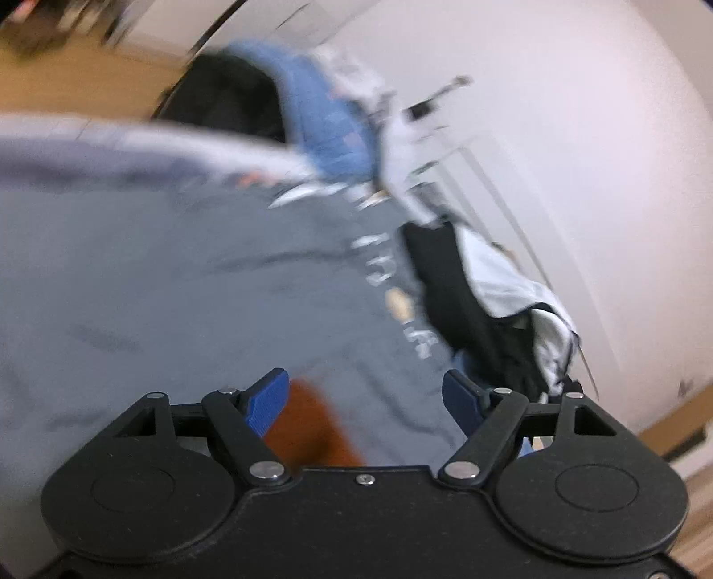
Prompt: does pixel (96, 246) sit closer to the lens than the white wall located at (557, 112) does
Answer yes or no.
Response: yes

Prompt: Which one is less deep in the scene, the grey quilt located at (178, 276) or pixel (252, 243)?
Response: the grey quilt located at (178, 276)

Prompt: I'd like the distance from the camera to pixel (538, 259).
Response: 162.6 cm

